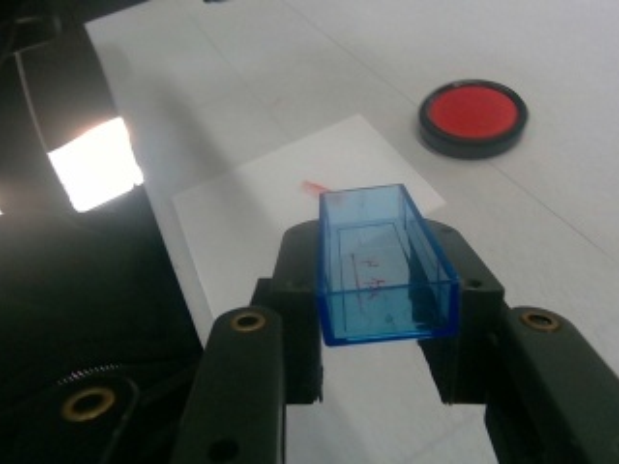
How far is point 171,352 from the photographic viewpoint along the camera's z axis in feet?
0.713

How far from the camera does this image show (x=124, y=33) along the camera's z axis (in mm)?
460

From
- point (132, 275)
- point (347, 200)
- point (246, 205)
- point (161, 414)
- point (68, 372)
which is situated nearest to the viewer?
point (161, 414)

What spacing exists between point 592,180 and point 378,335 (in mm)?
222

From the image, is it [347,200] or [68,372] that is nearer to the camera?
[347,200]

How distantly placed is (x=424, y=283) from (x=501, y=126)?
0.219 meters

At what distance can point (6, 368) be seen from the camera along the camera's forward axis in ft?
0.654

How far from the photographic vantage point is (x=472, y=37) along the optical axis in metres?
0.343

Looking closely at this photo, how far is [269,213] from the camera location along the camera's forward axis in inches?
10.44

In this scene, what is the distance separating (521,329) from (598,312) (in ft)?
0.516

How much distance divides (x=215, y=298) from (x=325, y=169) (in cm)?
11.0

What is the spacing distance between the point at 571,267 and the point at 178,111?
307mm

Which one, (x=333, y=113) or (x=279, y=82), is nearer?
(x=333, y=113)

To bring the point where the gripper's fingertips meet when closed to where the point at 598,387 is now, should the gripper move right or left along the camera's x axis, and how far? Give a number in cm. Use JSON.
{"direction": "right", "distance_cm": 2.5}

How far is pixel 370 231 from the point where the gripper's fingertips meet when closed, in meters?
0.017

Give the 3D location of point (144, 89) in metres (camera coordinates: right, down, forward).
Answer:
(-0.149, -0.128, 0.384)

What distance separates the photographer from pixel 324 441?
7.08 inches

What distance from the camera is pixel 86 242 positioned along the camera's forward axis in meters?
0.278

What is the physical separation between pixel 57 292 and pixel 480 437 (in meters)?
0.226

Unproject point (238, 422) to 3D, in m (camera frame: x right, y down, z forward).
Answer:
(-0.009, 0.023, 0.052)

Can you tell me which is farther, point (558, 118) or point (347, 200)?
point (558, 118)

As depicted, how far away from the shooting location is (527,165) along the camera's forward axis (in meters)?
0.249

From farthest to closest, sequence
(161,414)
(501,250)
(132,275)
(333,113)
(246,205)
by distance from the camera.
(333,113)
(246,205)
(132,275)
(501,250)
(161,414)

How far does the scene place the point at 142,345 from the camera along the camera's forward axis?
0.217m

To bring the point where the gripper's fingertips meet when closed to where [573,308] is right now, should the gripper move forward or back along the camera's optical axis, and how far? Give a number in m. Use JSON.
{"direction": "forward", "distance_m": 0.080}

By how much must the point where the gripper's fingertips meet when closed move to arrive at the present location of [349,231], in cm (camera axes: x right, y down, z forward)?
(-0.2, -0.9, 1.6)

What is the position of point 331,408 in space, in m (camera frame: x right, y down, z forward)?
(0.010, 0.079, 0.188)
